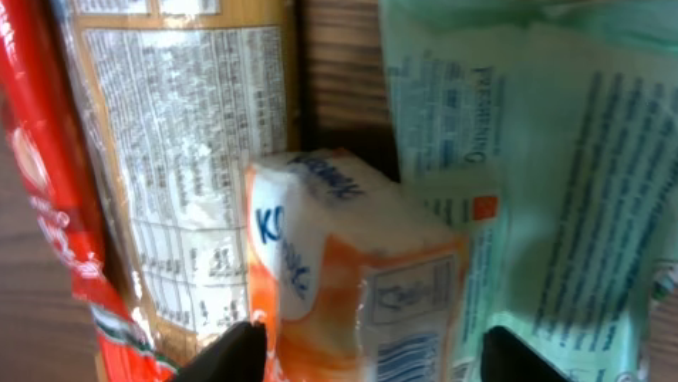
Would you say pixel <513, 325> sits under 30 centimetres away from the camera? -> Yes.
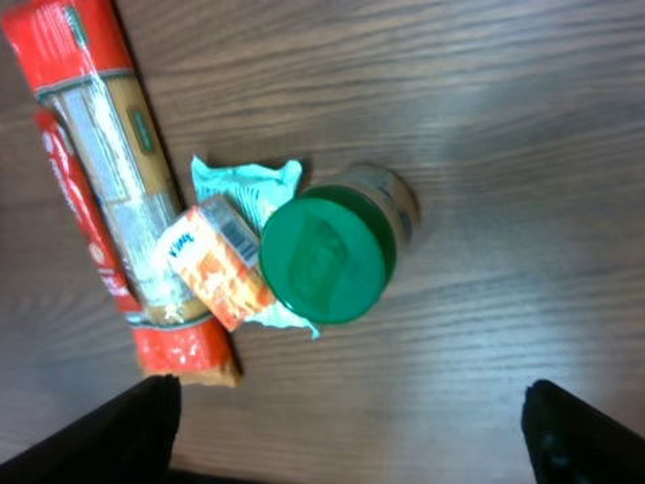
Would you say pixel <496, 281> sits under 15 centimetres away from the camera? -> No.
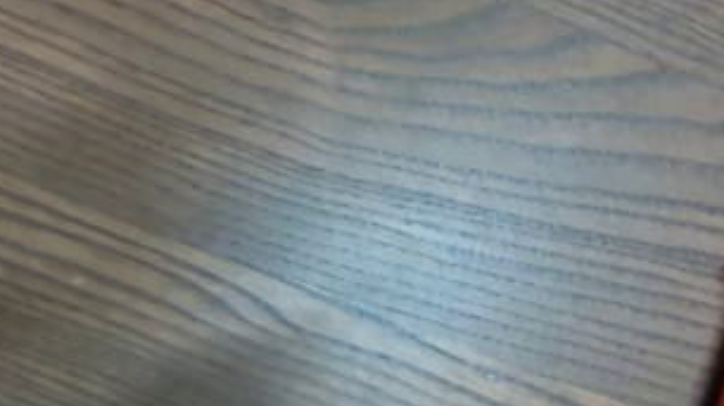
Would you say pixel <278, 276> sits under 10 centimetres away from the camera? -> No.
